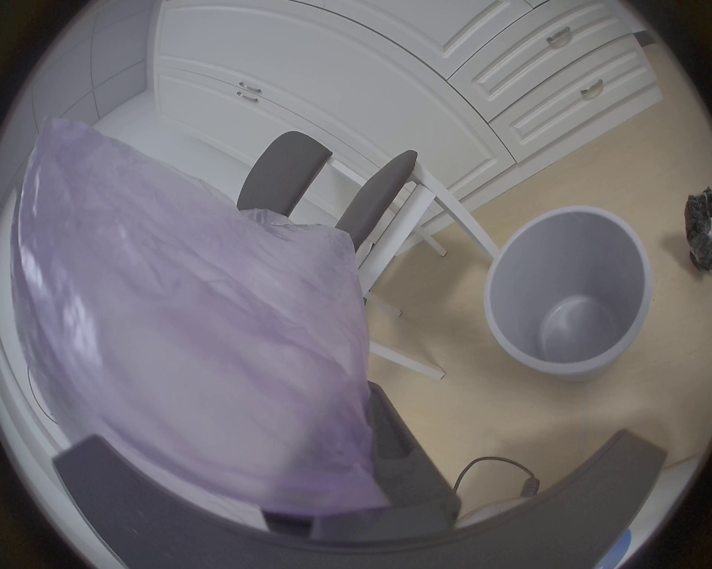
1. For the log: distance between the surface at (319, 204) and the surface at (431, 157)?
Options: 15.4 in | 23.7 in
23.7 in
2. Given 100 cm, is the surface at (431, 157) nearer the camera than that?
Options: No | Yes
Yes
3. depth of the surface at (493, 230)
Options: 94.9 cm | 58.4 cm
58.4 cm
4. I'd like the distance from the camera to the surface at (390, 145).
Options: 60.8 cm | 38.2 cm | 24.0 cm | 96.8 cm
60.8 cm
